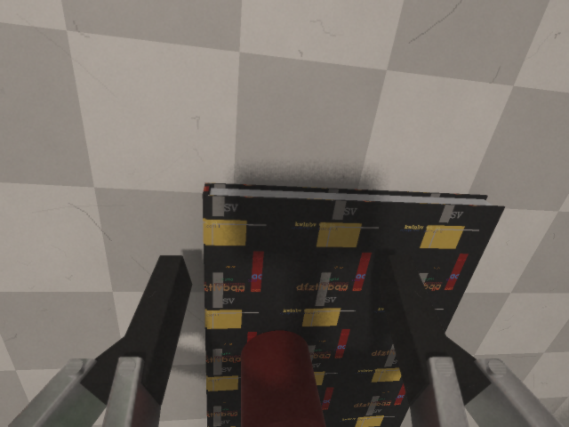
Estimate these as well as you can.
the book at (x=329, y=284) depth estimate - 16 cm
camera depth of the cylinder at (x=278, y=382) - 14 cm
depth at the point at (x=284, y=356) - 15 cm
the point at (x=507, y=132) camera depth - 14 cm
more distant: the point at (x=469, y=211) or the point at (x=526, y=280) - the point at (x=526, y=280)
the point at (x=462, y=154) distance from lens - 15 cm
